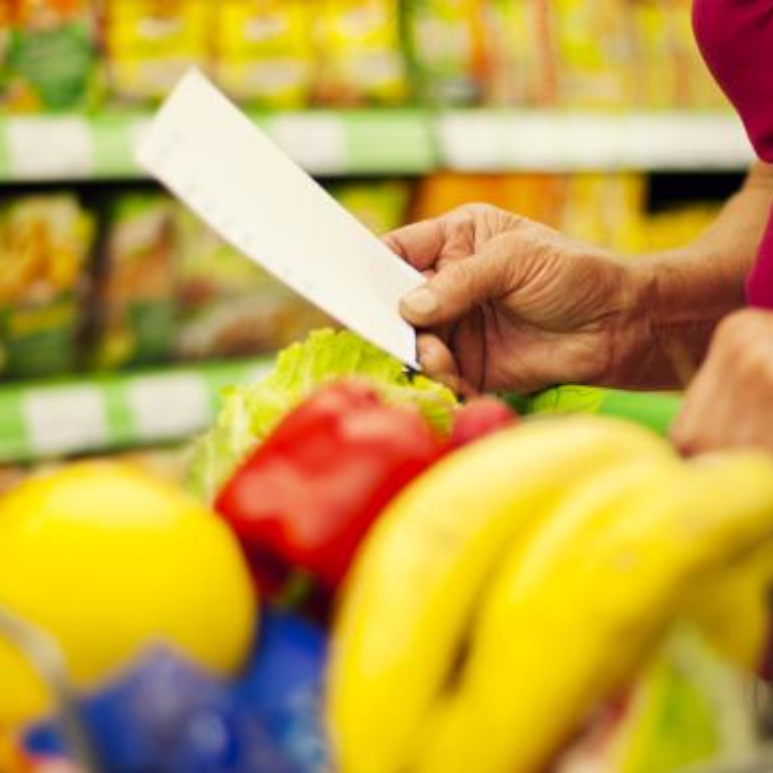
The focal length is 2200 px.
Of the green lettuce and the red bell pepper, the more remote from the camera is the green lettuce.
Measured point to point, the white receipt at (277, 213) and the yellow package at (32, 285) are 1.1 metres apart.
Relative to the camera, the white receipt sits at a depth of 1.1 metres.
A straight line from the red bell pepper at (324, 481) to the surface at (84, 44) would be 1.2 metres long.
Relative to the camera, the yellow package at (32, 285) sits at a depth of 2.2 metres.
